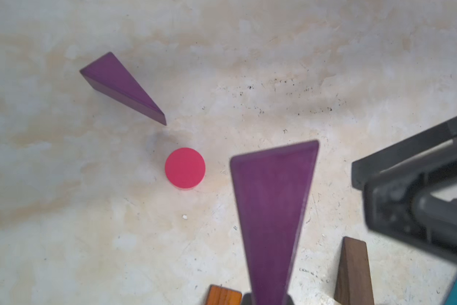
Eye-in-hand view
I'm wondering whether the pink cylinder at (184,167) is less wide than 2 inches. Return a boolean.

True

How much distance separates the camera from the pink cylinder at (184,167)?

7.4 inches.

